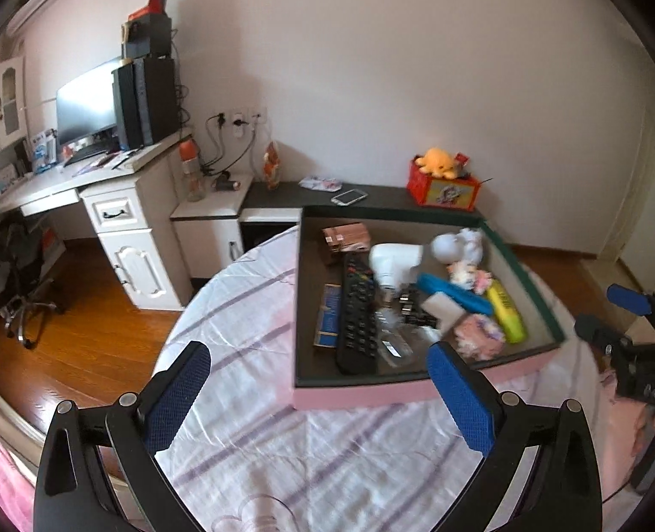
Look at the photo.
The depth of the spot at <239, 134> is 1.071 meters.
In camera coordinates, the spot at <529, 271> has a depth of 0.354 meters.
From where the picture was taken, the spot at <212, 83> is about 0.902 meters away.
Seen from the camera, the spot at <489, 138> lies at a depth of 1.142 meters.
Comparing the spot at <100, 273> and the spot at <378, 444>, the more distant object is the spot at <100, 273>.
